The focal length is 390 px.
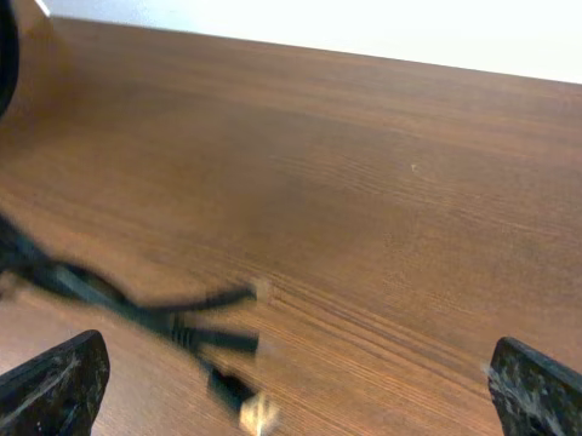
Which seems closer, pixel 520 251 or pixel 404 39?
pixel 520 251

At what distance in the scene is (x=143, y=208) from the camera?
522 millimetres

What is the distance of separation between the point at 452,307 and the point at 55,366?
360 millimetres

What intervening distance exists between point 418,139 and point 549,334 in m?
0.26

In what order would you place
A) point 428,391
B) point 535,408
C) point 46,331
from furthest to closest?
point 46,331
point 428,391
point 535,408

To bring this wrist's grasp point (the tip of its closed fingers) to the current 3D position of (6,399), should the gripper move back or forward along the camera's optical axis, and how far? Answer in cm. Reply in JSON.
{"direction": "back", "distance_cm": 3.0}

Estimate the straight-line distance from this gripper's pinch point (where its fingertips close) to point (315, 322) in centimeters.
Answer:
30.4

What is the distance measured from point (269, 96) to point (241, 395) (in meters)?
0.42

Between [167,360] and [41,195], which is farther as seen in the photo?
[41,195]

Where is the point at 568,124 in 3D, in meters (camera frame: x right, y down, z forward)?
(0.335, -0.114, 0.461)

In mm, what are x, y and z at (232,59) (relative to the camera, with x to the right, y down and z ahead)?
(-100, -270, 673)

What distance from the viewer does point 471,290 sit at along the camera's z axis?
0.38 meters

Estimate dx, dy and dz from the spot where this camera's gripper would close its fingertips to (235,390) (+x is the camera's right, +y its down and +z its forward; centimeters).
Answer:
(-5.4, 12.8, 27.5)

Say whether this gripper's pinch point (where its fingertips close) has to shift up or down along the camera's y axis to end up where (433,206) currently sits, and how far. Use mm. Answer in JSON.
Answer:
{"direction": "up", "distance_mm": 47}

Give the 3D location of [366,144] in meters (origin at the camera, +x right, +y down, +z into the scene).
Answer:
(0.098, -0.095, 0.506)

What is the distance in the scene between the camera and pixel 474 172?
450 millimetres

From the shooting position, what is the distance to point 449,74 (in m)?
0.55

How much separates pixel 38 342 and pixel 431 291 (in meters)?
0.43

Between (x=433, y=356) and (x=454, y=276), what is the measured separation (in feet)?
0.27

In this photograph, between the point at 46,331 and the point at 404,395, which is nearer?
the point at 404,395

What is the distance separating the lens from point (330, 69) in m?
0.61

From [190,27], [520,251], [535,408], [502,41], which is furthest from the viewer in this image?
[190,27]

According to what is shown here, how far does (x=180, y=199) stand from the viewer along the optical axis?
20.42 inches

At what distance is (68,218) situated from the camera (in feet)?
1.77

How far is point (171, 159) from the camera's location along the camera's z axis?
56.4 centimetres

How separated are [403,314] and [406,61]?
15.43 inches

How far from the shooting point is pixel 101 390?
9.5cm
